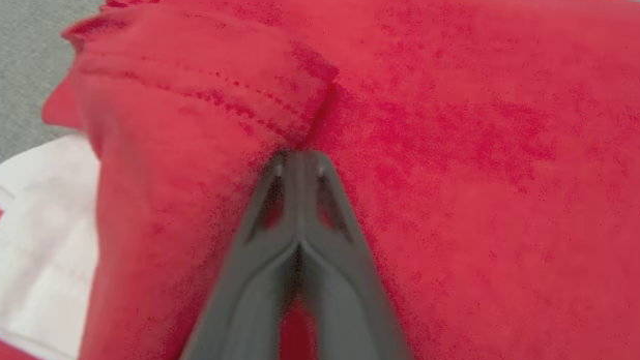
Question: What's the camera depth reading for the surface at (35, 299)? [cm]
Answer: Approximately 11.8 centimetres.

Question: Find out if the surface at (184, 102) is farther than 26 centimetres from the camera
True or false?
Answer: false

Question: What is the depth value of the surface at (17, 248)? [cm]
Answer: Somewhere near 12.4 centimetres.

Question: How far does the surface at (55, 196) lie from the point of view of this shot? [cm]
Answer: I'd say 13.2 centimetres.

